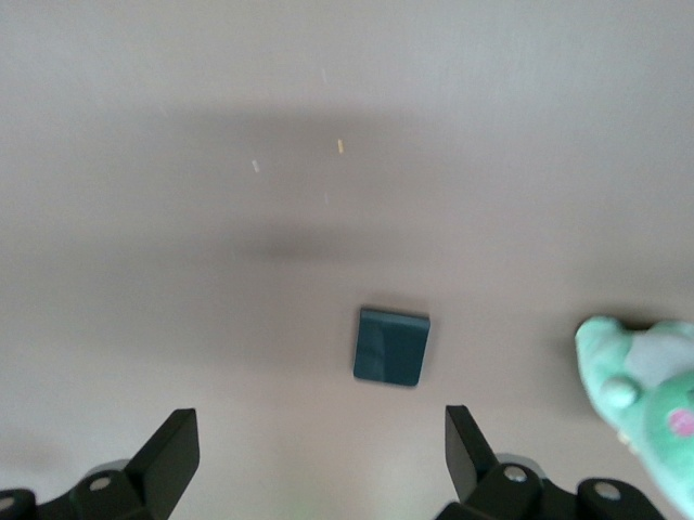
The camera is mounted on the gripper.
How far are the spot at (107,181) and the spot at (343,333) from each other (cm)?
28.4 cm

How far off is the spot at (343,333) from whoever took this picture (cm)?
44.7 cm

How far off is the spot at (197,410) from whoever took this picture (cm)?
52.0 cm

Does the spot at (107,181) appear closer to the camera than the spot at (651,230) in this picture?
no

